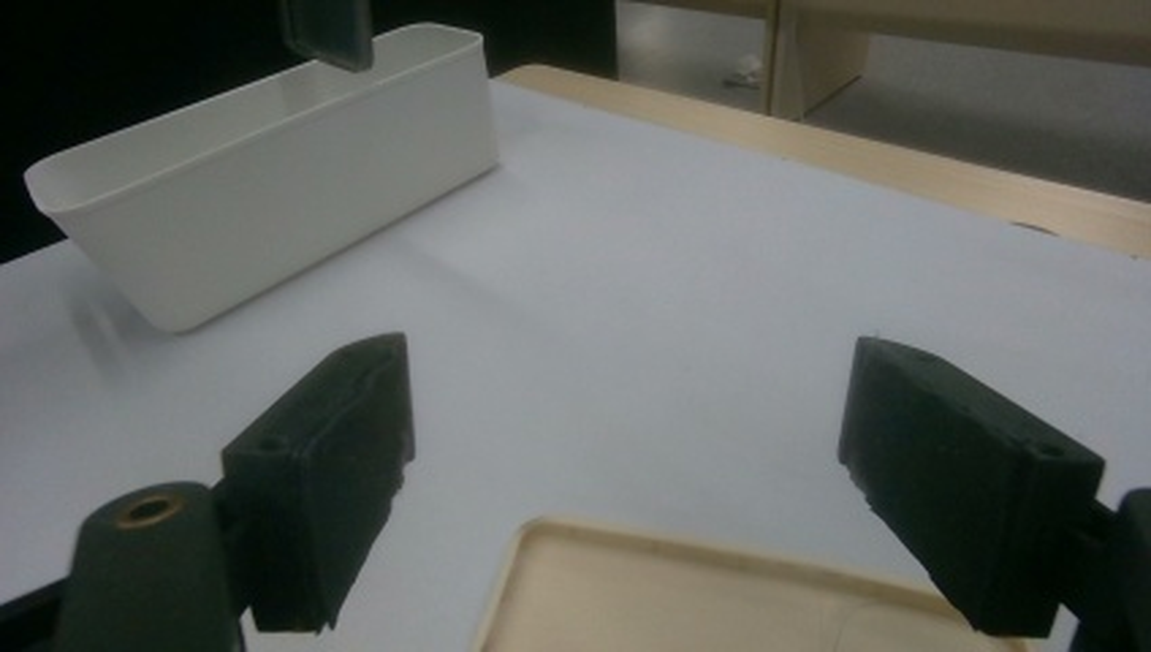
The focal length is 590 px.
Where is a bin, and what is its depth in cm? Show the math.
Location: (272, 175)
Endpoints: (86, 254), (489, 107)
Apparent size = sqrt((489 - 86)**2 + (254 - 107)**2) = 429 px
Real size ~ 25.9 cm
Distance = focal length * real size / apparent size = 590 * 25.9 / 429 = 35.6 cm
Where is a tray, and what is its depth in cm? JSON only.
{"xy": [680, 599], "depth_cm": 20.6}
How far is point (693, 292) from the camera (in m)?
0.326
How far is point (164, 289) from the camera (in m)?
0.333
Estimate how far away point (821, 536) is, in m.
0.216
